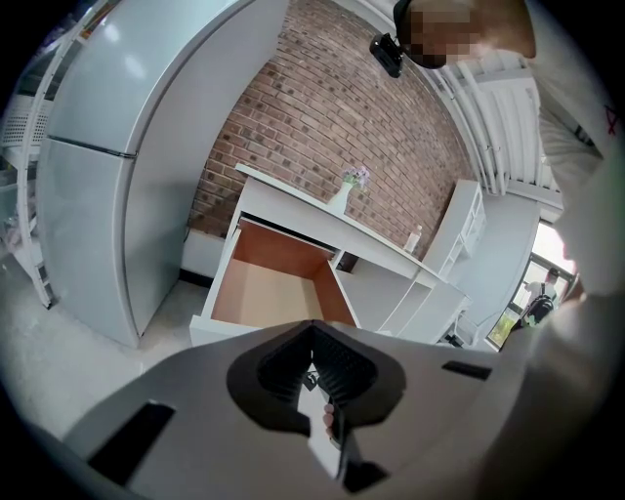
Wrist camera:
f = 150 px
The drawer seen at column 265, row 288 sits 0.374 m from the camera.
Measured in 3D, the distance from the point at column 330, row 220 to the drawer seen at column 265, row 288 is 0.253 m.
In this image, the point at column 351, row 147 is behind the point at column 252, row 335 by roughly 0.764 m.
